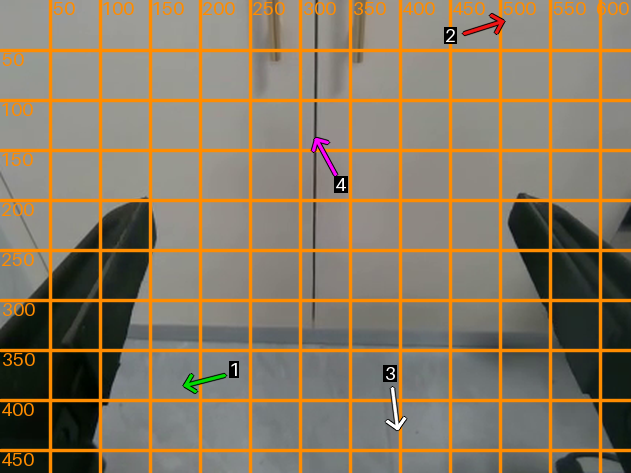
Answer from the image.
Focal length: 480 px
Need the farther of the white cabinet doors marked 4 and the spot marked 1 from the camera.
spot marked 1

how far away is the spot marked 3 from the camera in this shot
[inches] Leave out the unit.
29.2

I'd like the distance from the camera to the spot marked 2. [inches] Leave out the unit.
17.1

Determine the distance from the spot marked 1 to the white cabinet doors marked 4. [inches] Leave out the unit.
19.7

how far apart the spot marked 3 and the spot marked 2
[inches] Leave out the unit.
22.9

